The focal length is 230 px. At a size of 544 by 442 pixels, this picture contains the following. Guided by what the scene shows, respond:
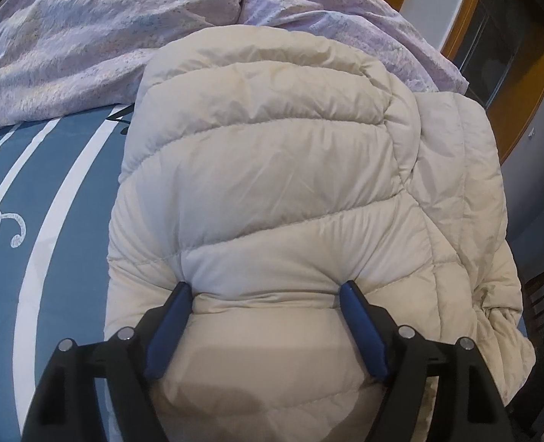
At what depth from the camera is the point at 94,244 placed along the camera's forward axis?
0.489 feet

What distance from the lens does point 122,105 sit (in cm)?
28.3

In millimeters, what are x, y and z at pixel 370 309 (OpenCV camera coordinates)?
(40, 36, 85)

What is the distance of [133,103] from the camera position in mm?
292

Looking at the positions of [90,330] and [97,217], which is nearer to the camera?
[90,330]

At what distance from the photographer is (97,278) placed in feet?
0.440

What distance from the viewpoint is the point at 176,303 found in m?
0.086

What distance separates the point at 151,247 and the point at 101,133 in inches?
9.89

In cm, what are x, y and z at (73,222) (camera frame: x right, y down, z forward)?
(-17.4, 0.0, 15.2)

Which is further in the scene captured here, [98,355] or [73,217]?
[73,217]

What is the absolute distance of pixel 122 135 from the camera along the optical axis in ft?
0.780

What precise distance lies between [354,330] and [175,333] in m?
0.073

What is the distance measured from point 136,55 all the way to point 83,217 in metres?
0.258

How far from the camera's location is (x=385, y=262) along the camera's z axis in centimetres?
10.9

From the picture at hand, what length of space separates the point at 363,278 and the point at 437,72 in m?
0.509

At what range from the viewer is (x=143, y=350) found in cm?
6.0

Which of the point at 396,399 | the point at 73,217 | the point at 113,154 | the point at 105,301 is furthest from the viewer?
the point at 113,154

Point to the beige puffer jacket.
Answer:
[269, 192]
